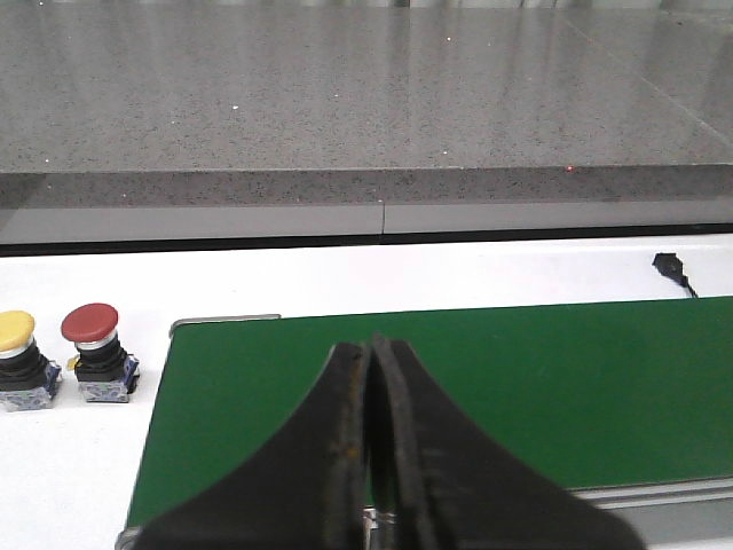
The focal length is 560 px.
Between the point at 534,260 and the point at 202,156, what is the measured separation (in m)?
0.358

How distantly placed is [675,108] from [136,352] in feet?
2.155

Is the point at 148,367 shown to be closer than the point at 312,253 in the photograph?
Yes

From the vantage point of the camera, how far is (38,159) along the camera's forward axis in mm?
547

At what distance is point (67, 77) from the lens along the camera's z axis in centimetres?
72.2

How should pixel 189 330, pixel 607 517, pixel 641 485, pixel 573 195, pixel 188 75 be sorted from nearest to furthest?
pixel 607 517 < pixel 641 485 < pixel 189 330 < pixel 573 195 < pixel 188 75

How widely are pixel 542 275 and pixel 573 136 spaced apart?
16.1 centimetres

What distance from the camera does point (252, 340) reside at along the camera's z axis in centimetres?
40.1

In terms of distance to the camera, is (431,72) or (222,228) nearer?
(222,228)

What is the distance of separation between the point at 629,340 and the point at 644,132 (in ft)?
1.035

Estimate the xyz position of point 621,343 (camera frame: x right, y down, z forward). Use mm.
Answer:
(183, 68, 408)

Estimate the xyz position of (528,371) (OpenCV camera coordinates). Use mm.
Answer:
(110, 84, 385)

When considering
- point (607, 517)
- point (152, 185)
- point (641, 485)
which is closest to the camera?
point (607, 517)

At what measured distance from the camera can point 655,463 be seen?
0.333 m

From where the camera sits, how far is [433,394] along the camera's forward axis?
9.3 centimetres

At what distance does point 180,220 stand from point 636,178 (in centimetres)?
46.9

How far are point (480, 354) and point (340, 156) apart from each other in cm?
26.3

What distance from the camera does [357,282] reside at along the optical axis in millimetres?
560

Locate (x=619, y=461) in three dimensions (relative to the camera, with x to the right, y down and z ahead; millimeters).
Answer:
(148, 125, 333)

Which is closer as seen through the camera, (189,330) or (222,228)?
(189,330)

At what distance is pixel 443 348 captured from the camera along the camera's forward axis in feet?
1.311

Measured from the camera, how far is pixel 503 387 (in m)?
0.374

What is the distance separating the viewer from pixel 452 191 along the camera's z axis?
575 millimetres
